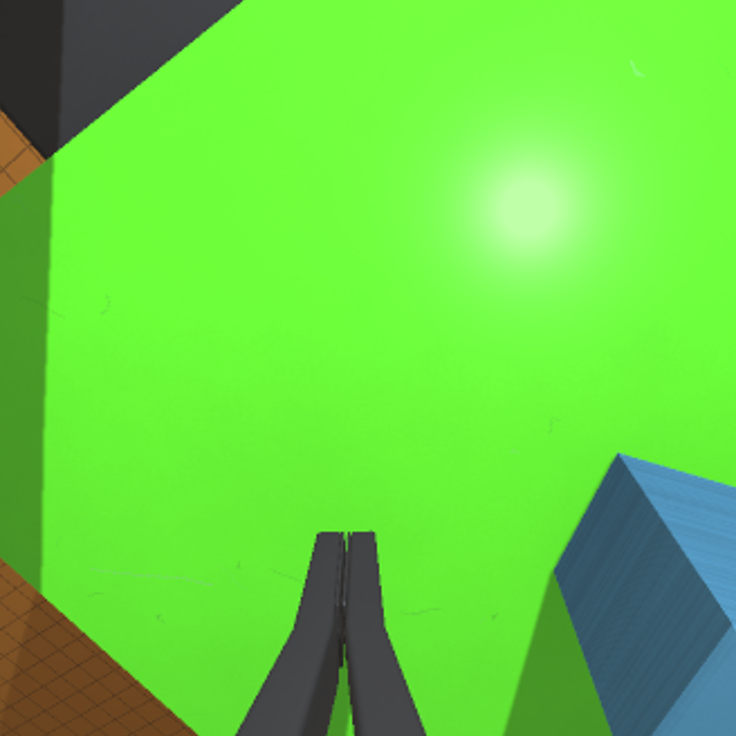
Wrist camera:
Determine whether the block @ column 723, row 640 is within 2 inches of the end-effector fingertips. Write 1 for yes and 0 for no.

0

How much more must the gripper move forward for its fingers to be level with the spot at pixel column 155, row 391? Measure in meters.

The along-axis distance from the fingertips to the spot at pixel column 155, row 391 works out to 0.013 meters.

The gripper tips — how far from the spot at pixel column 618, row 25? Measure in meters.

The spot at pixel column 618, row 25 sits 0.121 meters from the gripper's fingertips.

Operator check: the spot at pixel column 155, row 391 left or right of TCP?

The spot at pixel column 155, row 391 is positioned to the gripper's left.

